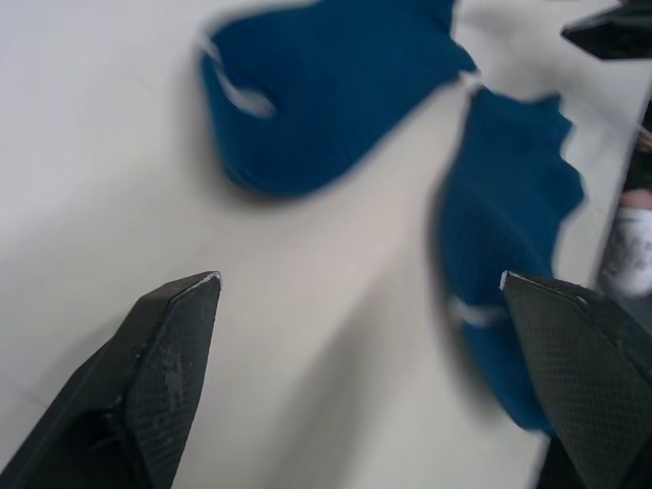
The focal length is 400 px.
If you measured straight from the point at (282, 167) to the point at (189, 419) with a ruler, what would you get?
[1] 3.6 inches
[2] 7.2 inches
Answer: 1
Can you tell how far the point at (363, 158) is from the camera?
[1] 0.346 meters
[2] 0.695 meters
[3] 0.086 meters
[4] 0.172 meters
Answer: 4
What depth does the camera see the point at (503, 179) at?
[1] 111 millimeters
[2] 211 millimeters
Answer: 2
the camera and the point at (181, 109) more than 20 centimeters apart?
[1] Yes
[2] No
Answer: 2
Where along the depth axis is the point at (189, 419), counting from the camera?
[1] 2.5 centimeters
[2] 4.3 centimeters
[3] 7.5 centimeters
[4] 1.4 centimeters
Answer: 3
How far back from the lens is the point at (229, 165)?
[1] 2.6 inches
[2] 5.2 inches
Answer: 2
